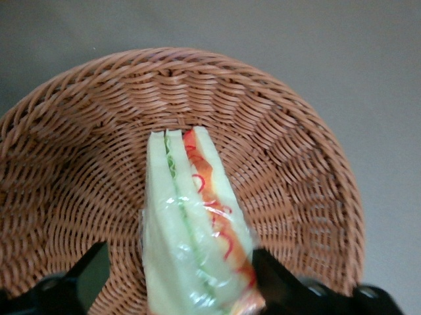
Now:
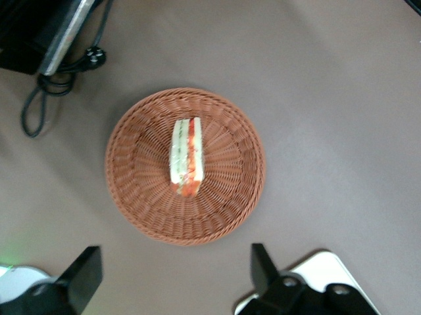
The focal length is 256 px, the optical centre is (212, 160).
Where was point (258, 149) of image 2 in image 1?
[353, 202]
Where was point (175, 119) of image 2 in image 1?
[149, 131]
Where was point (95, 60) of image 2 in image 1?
out of view
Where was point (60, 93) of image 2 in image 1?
out of view
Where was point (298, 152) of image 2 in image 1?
[398, 201]
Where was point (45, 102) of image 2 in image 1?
out of view
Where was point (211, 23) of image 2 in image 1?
out of view
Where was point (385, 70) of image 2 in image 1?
out of view
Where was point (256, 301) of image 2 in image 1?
on the gripper
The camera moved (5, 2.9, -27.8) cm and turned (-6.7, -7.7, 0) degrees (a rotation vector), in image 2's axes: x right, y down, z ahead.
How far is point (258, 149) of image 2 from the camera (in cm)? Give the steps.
Match in image 1: (353, 202)
Lens distortion: small
Without the rotation = (353, 202) rotated by (6.7, 7.7, 0) degrees = (399, 174)
Shift in x = 399 - 258 = 141 px
Pixels from centre = 399 - 212 = 187 px
Depth = (focal length · move right - pixels from centre · move ahead) / shift = (256 · 5 - 187 · (-27.8)) / 141 = (1280 - (-5198.6)) / 141 = 6478.6 / 141 = 45.9 cm
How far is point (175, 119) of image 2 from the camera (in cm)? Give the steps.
Match in image 1: (149, 131)
Lens distortion: small
Without the rotation = (149, 131) rotated by (6.7, 7.7, 0) degrees = (184, 101)
Shift in y = 101 - 119 = -18 px
Pixels from centre = 101 - 160 = -59 px
Depth = (focal length · move down - pixels from centre · move ahead) / shift = (256 · 2.9 - (-59) · (-27.8)) / (-18) = (742.4 - 1640.2) / (-18) = -897.8 / (-18) = 49.9 cm
